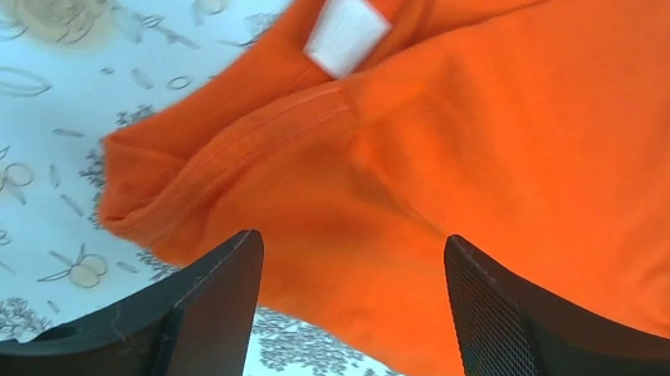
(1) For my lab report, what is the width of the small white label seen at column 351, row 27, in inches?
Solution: 1.1 in
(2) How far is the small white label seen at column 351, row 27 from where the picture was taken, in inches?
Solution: 6.6 in
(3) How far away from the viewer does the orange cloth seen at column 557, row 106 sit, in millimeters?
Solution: 188 mm
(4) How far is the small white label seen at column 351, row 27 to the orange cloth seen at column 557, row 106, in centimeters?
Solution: 8.5 cm
